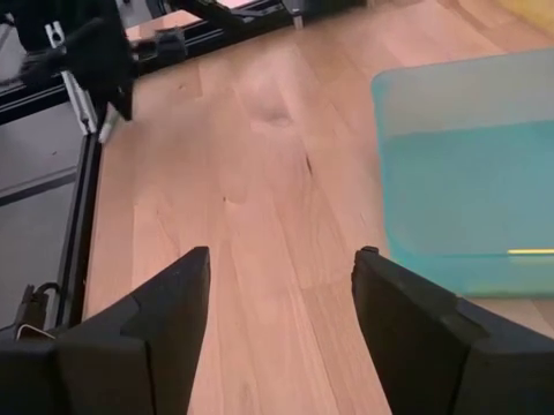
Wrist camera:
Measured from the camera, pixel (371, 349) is 9.5 cm away.
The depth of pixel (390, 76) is 32.5 cm.
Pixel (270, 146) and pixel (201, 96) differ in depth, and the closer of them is pixel (270, 146).
